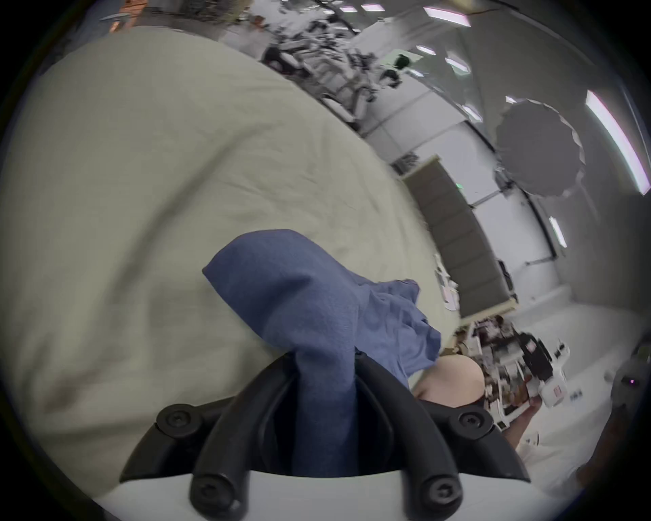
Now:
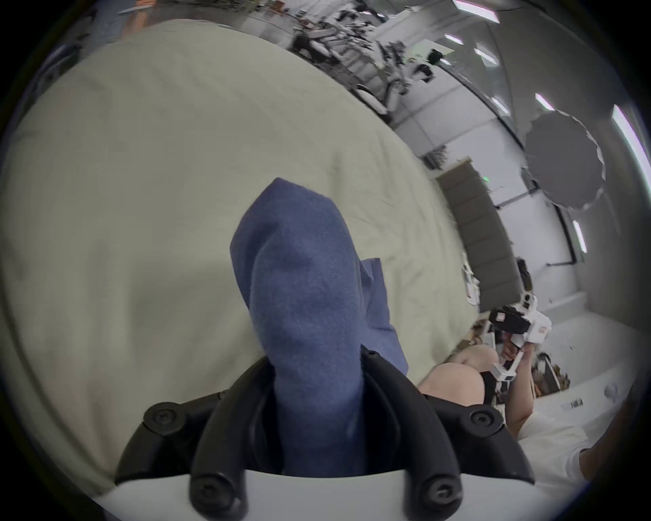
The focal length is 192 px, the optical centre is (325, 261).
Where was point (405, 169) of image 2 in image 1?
[355, 159]
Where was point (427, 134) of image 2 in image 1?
[396, 141]
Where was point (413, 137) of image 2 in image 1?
[382, 145]
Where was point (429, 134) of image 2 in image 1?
[398, 141]
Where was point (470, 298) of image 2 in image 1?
[448, 303]
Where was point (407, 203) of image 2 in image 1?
[345, 186]
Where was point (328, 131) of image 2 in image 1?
[233, 106]
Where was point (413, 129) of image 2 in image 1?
[382, 137]
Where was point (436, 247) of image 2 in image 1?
[393, 242]
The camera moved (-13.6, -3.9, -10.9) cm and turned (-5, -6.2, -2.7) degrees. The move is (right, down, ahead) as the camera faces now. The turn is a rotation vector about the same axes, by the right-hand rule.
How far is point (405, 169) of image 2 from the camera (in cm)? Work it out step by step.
In image 1: (355, 159)
Lens distortion: too large to triangulate
Depth by eye ≈ 69.2 cm
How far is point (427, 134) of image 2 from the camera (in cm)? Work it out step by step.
In image 1: (396, 141)
Lens distortion: too large to triangulate
Depth by eye ≈ 247.9 cm
